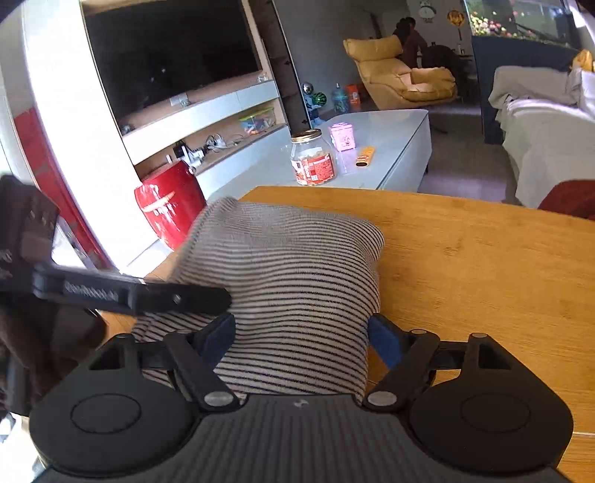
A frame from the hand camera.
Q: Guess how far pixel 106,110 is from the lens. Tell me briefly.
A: The distance between the lens and pixel 106,110 is 131.2 centimeters.
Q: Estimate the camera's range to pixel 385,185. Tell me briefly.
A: In this image, the depth of pixel 385,185 is roughly 68.8 centimeters.
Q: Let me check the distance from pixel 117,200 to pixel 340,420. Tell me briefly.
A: Pixel 117,200 and pixel 340,420 are 197.0 centimeters apart.
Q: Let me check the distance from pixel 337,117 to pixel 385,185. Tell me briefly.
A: A string stretched from pixel 337,117 to pixel 385,185 would measure 102.1 centimeters.
